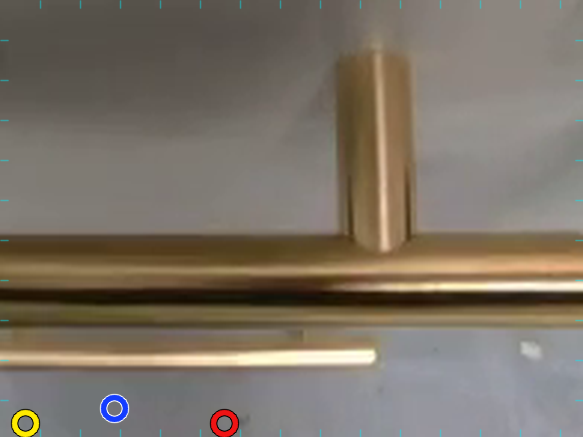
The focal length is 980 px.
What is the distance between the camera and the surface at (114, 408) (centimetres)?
54

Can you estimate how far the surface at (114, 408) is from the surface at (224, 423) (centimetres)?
6

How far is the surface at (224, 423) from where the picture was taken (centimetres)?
54

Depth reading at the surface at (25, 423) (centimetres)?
54

